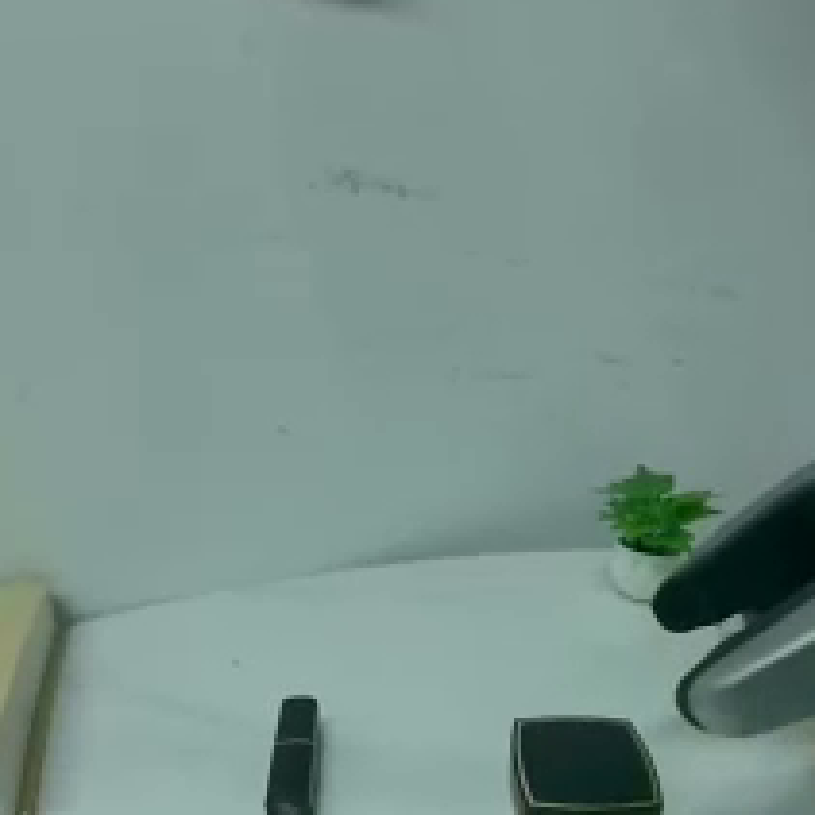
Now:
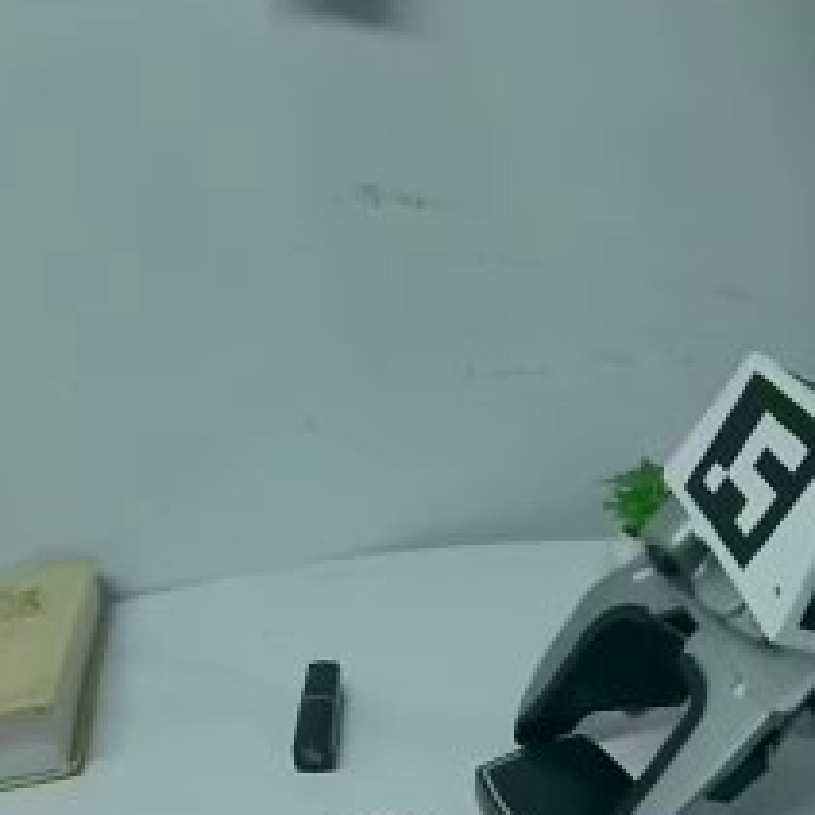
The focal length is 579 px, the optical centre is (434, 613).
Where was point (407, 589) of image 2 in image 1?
[389, 608]
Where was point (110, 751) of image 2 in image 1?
[62, 802]
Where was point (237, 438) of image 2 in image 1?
[203, 446]
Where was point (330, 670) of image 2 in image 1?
[306, 707]
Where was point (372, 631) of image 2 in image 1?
[353, 660]
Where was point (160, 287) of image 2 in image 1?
[118, 282]
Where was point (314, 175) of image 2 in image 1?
[287, 161]
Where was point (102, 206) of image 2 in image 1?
[55, 194]
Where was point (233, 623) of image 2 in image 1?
[200, 650]
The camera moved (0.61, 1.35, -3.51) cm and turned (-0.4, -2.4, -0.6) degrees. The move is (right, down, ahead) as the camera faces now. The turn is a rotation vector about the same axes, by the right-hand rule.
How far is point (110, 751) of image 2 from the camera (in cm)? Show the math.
In image 1: (62, 802)
Lens distortion: too large to triangulate
Depth: about 29.9 cm
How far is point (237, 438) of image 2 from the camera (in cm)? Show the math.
In image 1: (203, 446)
Lens distortion: too large to triangulate
Depth: about 45.9 cm
